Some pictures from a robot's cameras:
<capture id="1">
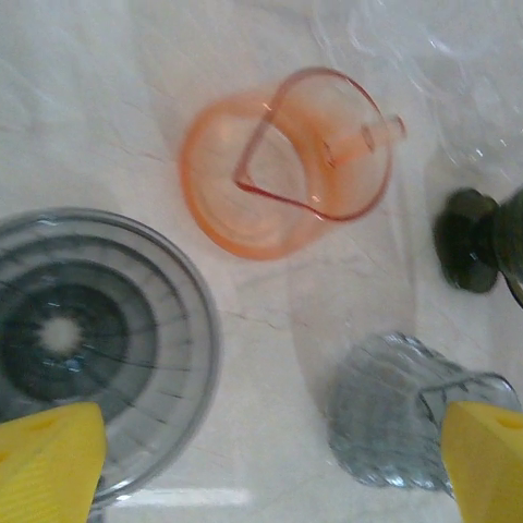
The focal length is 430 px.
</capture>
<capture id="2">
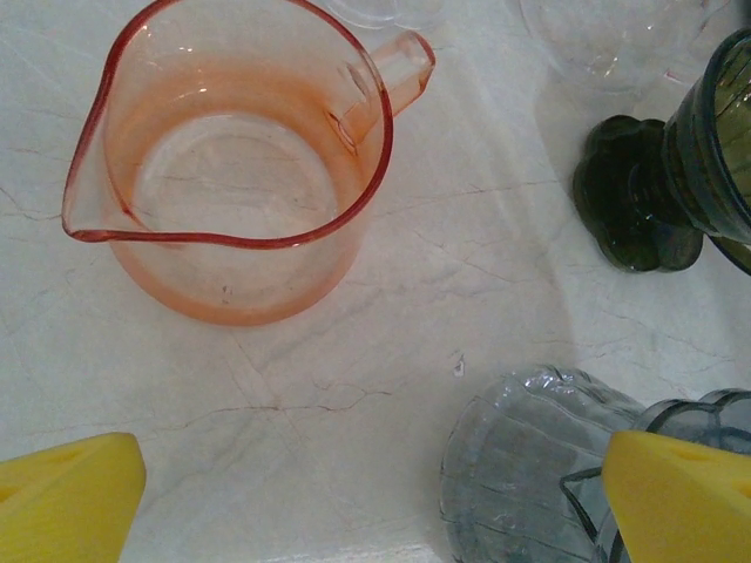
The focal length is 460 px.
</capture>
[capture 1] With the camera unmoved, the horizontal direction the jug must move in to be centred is left.
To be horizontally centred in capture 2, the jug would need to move right.
